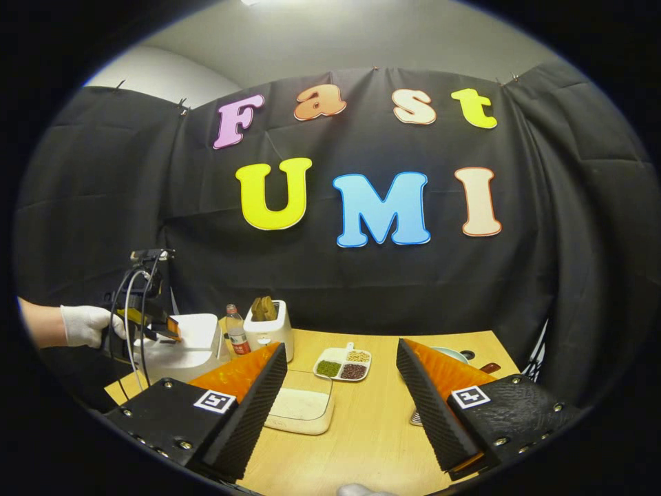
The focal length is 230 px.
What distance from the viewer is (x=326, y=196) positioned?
817 mm

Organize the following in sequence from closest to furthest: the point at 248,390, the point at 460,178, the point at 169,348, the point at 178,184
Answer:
the point at 248,390 < the point at 169,348 < the point at 460,178 < the point at 178,184

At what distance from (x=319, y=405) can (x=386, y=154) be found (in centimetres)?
93.3

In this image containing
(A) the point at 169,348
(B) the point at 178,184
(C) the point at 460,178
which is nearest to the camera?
(A) the point at 169,348

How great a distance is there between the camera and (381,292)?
2.646ft

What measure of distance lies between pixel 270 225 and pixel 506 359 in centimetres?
100.2

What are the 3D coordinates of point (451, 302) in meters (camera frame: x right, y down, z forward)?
(0.464, 0.235, 0.739)

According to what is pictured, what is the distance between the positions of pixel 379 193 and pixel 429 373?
0.764 meters

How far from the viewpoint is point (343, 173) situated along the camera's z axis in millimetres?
796

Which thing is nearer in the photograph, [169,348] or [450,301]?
[169,348]

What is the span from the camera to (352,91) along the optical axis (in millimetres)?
775

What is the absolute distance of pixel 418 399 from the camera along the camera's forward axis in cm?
8.3

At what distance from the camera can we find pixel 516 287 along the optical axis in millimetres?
638

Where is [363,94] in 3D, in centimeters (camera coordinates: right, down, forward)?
(14.1, -79.3, 76.7)

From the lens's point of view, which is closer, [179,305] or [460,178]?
[460,178]

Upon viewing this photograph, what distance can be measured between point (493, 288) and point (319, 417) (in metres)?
0.782

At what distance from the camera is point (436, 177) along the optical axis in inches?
28.80

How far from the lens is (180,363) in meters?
0.340

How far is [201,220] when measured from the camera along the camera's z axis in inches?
35.78

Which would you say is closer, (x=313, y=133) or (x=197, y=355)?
(x=197, y=355)

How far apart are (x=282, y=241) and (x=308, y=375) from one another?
56.4cm

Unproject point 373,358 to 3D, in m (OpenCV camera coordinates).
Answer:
(0.129, 0.383, 0.592)

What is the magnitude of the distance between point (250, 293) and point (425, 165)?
3.086 feet
